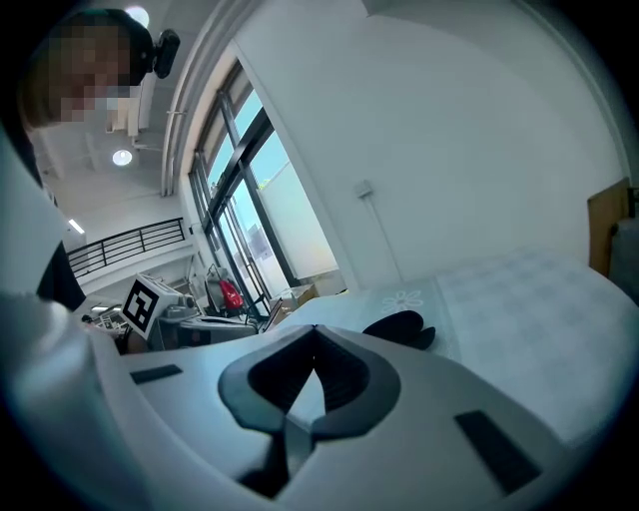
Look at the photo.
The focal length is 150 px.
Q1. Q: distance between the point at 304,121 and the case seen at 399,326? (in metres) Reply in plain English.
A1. Taking depth into account, the point at 304,121 and the case seen at 399,326 are 1.256 meters apart.

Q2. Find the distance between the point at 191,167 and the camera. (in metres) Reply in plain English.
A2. In camera coordinates, the point at 191,167 has a depth of 2.979 meters.

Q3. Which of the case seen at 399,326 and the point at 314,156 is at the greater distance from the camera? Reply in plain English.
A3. Ranking the case seen at 399,326 and the point at 314,156 by depth, the farther comes out as the point at 314,156.

